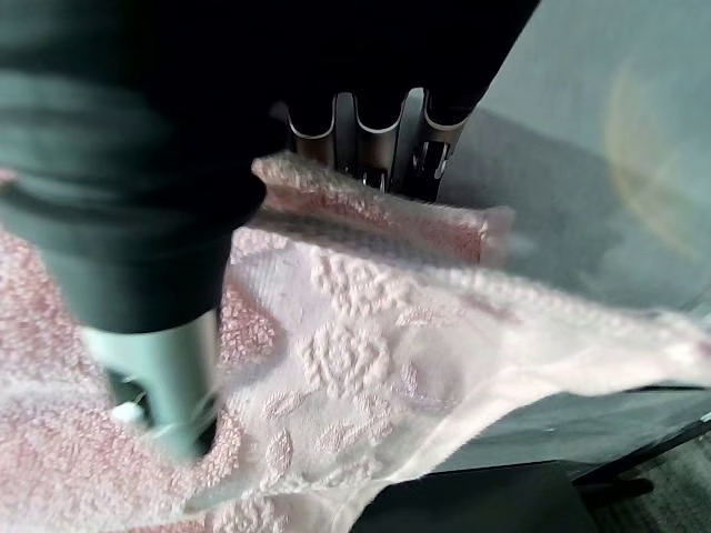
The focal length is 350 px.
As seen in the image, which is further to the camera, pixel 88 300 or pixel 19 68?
pixel 88 300

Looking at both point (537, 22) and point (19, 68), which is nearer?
point (19, 68)

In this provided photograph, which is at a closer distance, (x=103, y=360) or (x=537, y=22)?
(x=103, y=360)

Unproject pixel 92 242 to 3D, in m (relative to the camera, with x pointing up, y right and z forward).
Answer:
(0.006, -0.037, 0.054)

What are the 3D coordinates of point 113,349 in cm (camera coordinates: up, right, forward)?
(-1.3, -4.5, 7.1)

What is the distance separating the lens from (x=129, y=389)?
80 mm

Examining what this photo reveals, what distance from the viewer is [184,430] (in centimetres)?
9.5

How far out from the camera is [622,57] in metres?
0.133

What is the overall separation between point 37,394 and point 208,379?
109 mm

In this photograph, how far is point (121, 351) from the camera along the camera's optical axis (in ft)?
0.236

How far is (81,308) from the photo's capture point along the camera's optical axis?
65mm

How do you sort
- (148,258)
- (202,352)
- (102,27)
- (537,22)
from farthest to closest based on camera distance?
(537,22), (202,352), (148,258), (102,27)

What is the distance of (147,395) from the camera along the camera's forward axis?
8.2 centimetres

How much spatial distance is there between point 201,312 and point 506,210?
137 millimetres

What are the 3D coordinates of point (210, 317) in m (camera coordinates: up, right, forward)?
(-0.007, -0.029, 0.078)

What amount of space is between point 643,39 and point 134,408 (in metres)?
0.210

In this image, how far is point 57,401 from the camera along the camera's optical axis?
0.146 m

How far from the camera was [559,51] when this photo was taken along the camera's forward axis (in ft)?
0.422

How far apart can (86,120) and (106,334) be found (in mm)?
42

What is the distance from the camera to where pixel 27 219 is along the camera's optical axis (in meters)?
0.051

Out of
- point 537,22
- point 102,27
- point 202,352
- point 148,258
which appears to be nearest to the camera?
point 102,27

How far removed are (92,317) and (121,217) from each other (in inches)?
0.99

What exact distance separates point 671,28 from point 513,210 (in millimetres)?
84
